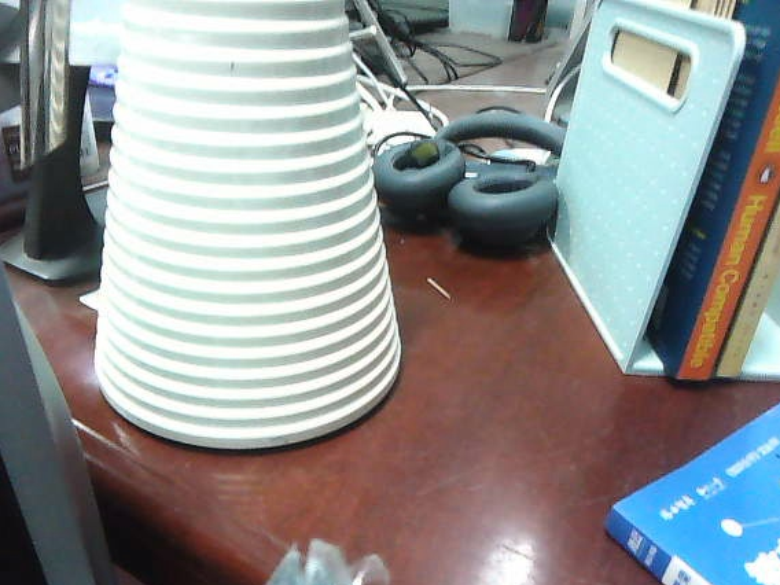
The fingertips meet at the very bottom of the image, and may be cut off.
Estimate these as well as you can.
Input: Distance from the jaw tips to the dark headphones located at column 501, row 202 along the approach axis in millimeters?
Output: 398
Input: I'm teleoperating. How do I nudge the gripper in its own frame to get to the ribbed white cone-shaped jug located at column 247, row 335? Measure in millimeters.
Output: left 44; down 59; forward 180
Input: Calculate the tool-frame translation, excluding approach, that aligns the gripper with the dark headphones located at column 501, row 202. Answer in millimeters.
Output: right 112; down 64
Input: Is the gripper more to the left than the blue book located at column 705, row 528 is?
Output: Yep.
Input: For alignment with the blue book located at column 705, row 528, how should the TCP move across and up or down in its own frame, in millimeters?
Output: right 146; down 112
